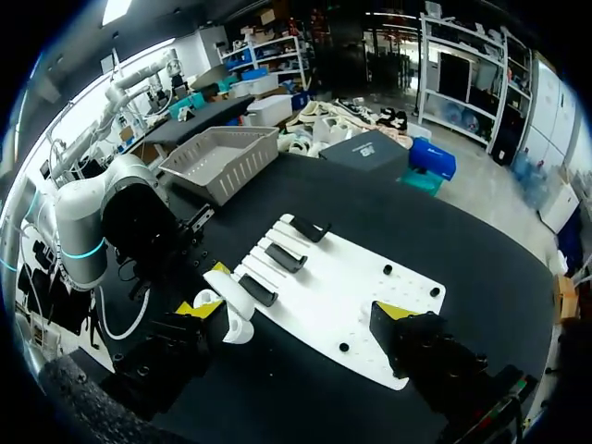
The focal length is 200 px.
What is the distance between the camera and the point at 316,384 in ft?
0.611

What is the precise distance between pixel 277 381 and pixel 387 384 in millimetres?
138

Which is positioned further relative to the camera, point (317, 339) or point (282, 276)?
point (282, 276)

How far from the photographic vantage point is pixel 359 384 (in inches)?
6.96

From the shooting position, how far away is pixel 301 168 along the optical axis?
44.5cm

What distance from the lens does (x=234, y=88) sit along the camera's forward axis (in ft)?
6.987

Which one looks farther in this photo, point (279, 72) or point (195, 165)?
point (279, 72)

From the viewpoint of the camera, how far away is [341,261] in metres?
0.276

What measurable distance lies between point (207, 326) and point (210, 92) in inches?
159.14

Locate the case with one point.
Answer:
(229, 322)

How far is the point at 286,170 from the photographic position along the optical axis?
45.0 centimetres

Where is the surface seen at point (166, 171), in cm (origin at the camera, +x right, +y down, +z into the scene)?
(-39.9, -18.1, 46.2)

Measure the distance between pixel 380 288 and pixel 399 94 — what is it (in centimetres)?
430.0

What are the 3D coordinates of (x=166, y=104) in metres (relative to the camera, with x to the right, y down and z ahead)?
(-1.283, -1.222, 1.235)

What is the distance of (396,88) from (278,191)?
13.940ft

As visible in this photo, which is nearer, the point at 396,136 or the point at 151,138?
the point at 396,136

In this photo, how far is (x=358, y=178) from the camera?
393 mm

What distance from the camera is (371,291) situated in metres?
0.241
